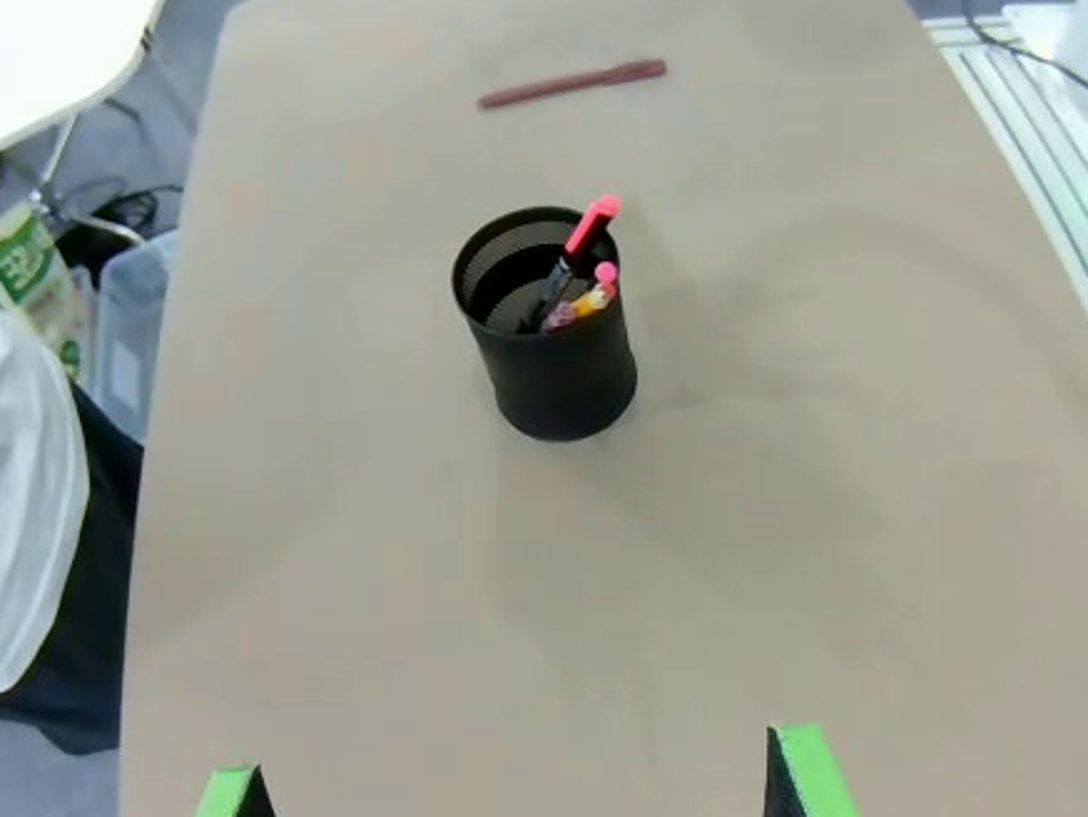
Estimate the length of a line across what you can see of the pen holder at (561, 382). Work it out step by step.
True span: about 12.5 cm
Edges: (509, 214), (596, 431)
Apparent span = sqrt((596 - 509)^2 + (431 - 214)^2) = 234 px
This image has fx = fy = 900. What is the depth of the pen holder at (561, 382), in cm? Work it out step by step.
Depth = focal length * true span / apparent span = 900 * 12.5 / 234 = 48.1 cm
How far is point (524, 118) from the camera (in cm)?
61.2
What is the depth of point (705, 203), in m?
0.546
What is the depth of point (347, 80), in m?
0.677
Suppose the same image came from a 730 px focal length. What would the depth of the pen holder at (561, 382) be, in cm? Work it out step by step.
Depth = focal length * true span / apparent span = 730 * 12.5 / 234 = 39.0 cm
